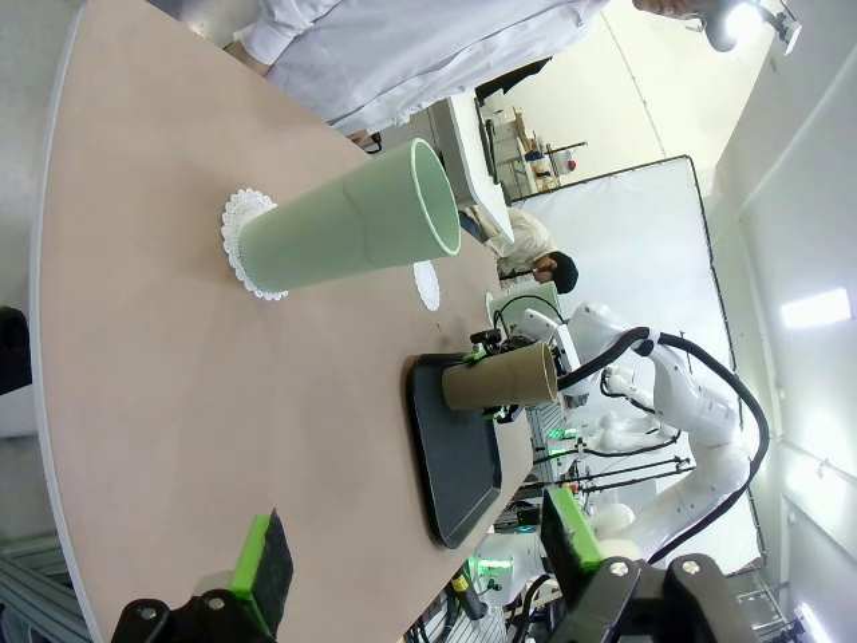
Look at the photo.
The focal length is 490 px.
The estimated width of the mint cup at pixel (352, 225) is 0.071 m.
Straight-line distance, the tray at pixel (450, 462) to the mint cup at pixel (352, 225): 0.446 m.
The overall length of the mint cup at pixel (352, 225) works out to 0.173 m.
